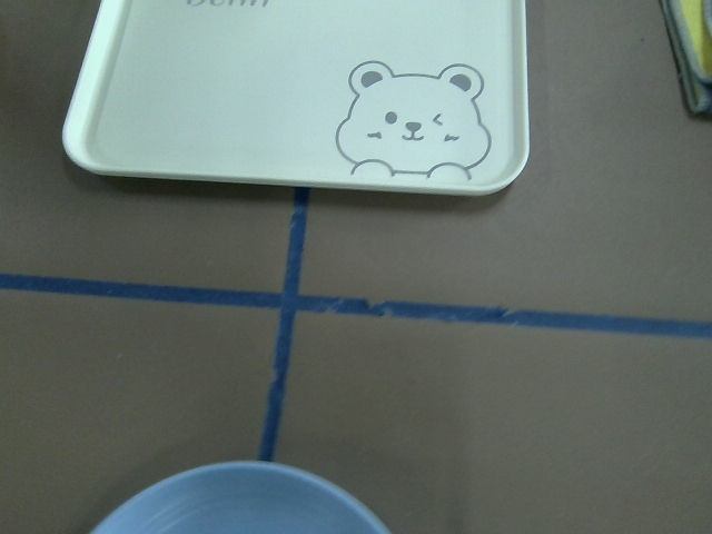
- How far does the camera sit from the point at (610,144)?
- ~33.8 cm
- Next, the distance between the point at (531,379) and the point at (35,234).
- ~32.4 cm
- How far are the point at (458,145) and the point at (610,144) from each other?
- ~9.9 cm
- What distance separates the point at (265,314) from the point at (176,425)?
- ~8.1 cm
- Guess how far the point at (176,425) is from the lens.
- ~29.6 cm
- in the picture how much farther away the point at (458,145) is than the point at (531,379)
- ~4.5 cm
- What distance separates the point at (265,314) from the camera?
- ~31.4 cm
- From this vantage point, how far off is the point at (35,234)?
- ~33.5 cm
